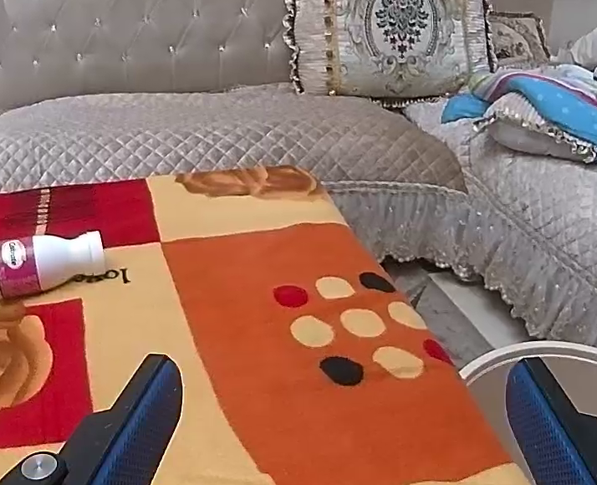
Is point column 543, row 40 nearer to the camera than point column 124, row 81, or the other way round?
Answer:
point column 124, row 81
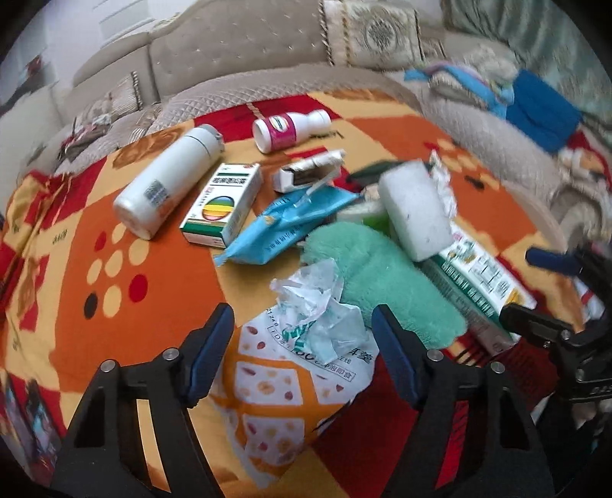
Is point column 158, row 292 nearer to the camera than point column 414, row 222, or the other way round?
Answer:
point column 414, row 222
